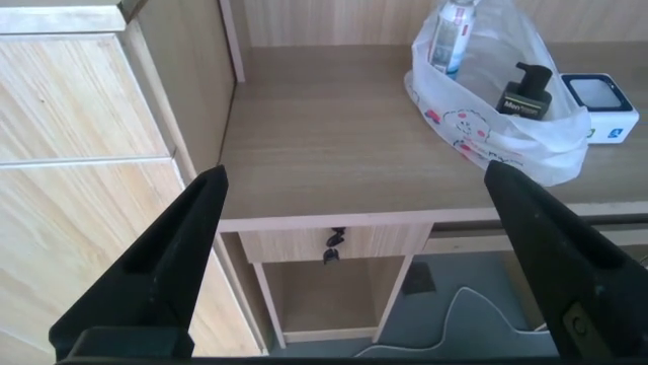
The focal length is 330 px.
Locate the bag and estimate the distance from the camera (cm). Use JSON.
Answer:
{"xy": [476, 142], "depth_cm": 47.3}

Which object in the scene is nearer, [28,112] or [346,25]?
[28,112]

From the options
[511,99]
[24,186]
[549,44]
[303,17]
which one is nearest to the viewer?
[24,186]

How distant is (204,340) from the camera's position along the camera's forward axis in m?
0.76

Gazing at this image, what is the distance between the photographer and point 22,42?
25.1 cm

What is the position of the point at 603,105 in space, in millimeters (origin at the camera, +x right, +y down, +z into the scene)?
(429, -131, 504)

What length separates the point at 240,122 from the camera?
547 mm

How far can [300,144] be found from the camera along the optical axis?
518 millimetres

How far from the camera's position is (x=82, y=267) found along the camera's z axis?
49.0 cm

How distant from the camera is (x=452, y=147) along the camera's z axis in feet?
1.71

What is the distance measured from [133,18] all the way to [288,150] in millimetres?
282

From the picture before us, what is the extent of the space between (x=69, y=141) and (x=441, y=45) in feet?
1.66

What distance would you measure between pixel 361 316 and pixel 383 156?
1.858 ft

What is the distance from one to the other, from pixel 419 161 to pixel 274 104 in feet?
0.87

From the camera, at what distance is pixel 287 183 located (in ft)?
1.53

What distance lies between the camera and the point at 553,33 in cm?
72.5

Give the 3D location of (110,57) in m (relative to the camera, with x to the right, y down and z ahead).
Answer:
(-0.169, -0.107, 0.262)

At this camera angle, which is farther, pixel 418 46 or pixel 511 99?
pixel 418 46
